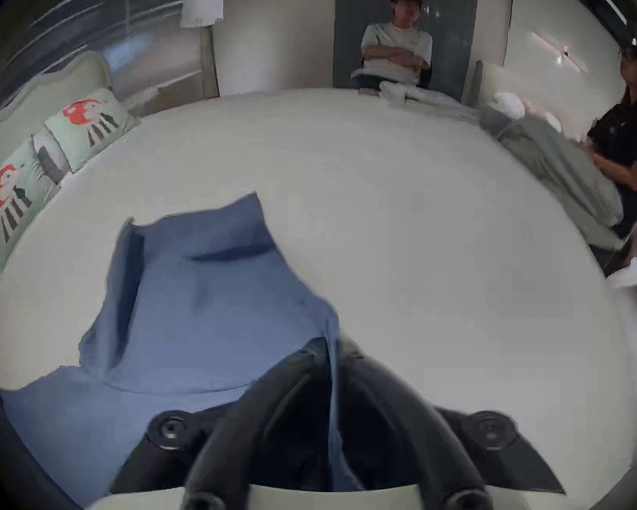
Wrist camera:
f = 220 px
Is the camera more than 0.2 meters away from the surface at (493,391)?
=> No.
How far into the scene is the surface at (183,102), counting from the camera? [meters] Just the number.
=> 1.525
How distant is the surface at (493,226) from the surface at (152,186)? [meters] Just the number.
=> 0.469
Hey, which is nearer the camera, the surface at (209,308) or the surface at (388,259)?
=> surface at (209,308)
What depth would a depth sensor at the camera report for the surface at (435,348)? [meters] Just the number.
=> 0.124
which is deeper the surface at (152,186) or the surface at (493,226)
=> surface at (152,186)
